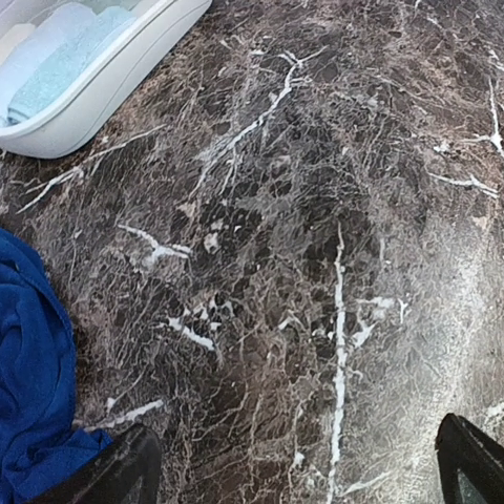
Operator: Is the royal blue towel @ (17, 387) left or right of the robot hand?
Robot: Left for the royal blue towel @ (17, 387).
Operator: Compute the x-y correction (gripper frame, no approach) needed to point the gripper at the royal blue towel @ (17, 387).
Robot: You'd move 214 mm to the left and 92 mm down.
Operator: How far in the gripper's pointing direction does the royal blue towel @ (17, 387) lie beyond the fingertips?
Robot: Around 84 mm to go.
